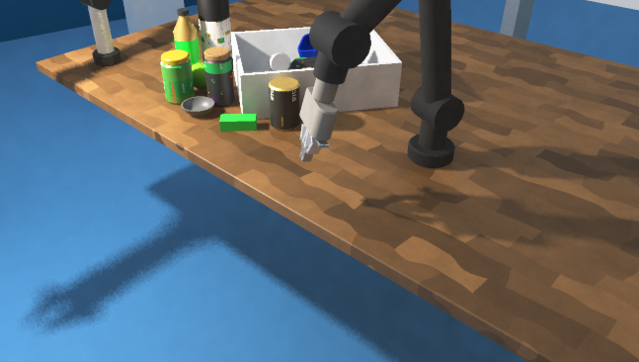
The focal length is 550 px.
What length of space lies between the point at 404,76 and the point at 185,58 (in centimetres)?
62.0

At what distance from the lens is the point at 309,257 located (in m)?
2.182

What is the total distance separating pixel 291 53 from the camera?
1.587 metres

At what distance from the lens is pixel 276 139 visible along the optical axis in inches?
50.18

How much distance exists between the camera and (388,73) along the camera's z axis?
4.468 feet

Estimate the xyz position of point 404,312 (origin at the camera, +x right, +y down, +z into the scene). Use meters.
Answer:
(0.299, 0.462, 1.963)

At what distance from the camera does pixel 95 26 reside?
1.560 meters

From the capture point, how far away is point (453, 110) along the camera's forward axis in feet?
3.676

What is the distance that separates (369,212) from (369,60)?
0.669 meters

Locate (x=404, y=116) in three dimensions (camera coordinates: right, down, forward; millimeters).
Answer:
(212, -162, 1377)

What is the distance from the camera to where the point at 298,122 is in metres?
1.317

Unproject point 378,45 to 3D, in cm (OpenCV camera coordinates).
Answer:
(16.1, -37.0, 148.8)

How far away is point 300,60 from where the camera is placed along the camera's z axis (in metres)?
1.417

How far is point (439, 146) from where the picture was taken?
117.6 centimetres

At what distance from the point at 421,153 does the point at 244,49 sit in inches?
25.74

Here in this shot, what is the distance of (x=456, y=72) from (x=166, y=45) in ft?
3.029

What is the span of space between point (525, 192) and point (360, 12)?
1.662 feet

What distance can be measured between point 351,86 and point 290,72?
0.159 meters
